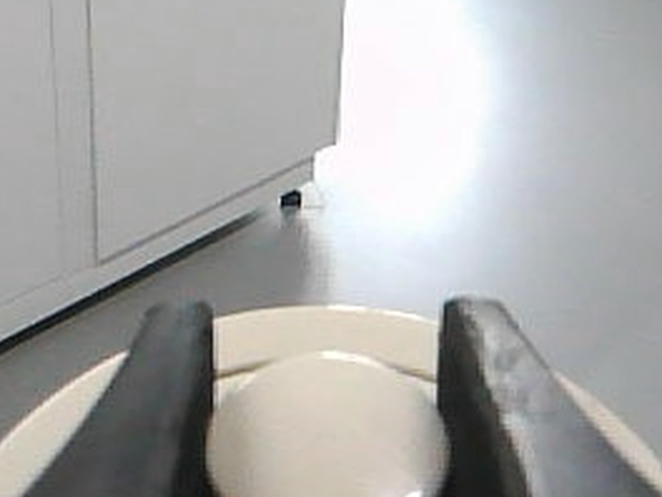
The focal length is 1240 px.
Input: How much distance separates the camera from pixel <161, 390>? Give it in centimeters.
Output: Roughly 10.0cm.
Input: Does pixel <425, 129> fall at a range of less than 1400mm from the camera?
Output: No.
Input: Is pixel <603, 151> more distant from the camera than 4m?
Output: No.
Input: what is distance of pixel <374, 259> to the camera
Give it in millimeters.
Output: Roughly 1999mm.
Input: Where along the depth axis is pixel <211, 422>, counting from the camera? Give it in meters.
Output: Roughly 0.115m.
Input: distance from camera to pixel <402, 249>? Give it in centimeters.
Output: Roughly 203.0cm.
